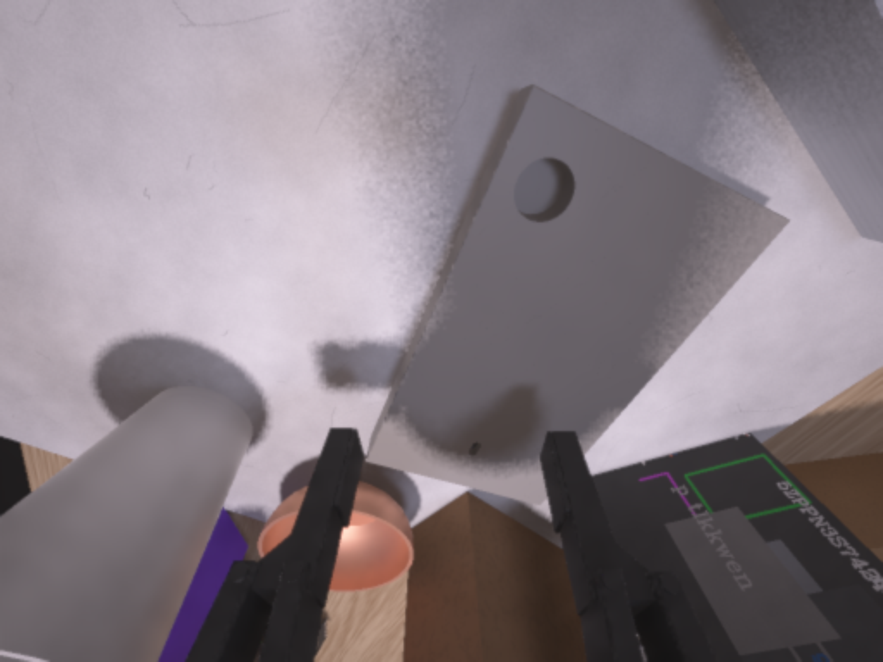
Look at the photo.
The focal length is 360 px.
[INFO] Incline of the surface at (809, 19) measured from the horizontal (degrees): 90 deg
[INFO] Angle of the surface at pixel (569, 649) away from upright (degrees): 0 deg
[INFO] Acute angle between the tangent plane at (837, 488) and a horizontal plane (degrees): 90 deg
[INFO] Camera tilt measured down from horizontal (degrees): 60 deg
